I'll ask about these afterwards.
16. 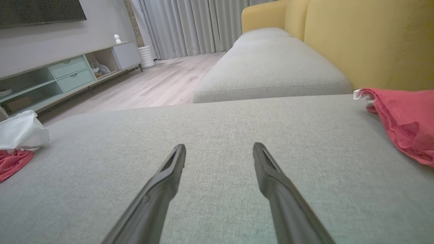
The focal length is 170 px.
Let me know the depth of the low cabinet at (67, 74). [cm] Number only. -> 176
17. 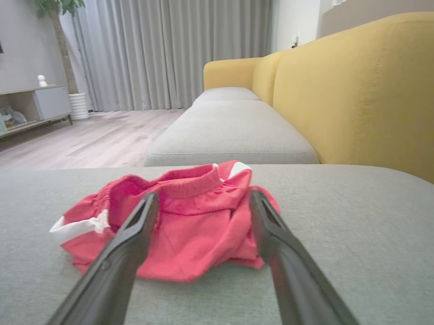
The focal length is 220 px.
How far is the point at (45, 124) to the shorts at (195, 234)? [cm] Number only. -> 350
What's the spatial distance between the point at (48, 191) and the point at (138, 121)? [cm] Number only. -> 264
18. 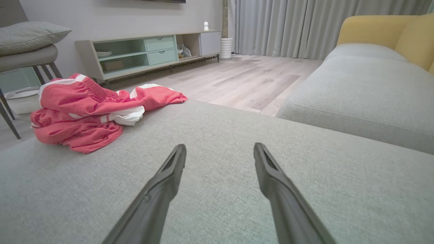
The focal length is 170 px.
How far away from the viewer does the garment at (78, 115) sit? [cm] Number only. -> 27
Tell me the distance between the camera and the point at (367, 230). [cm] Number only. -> 16
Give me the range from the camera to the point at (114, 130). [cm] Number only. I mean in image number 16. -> 36
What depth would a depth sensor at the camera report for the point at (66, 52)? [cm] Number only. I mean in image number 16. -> 203
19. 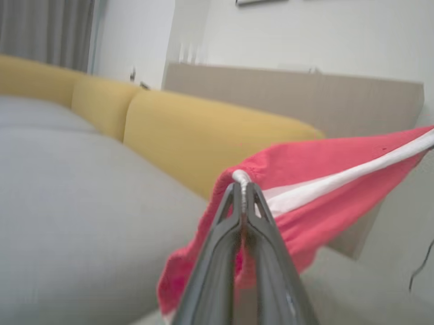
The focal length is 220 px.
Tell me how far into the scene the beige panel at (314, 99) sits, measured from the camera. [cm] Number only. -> 88
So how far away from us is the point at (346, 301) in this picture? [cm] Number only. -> 37
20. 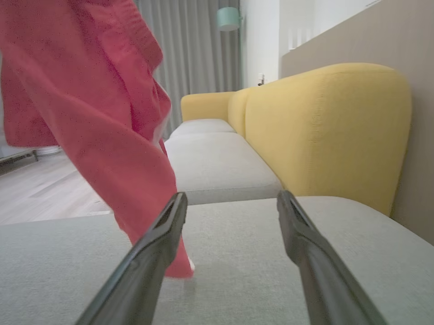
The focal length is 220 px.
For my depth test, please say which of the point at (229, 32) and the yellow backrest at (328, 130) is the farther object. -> point at (229, 32)
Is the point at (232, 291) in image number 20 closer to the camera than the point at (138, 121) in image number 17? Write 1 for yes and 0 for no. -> 1
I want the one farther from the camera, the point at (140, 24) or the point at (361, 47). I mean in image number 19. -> point at (140, 24)
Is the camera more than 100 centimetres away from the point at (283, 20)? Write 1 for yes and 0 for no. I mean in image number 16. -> 1
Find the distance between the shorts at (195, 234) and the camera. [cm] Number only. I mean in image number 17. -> 22
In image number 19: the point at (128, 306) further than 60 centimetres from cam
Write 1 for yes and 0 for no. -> 0
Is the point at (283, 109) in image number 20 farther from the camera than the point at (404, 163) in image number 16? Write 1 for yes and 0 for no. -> 1
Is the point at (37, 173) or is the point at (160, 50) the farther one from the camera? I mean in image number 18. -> point at (160, 50)
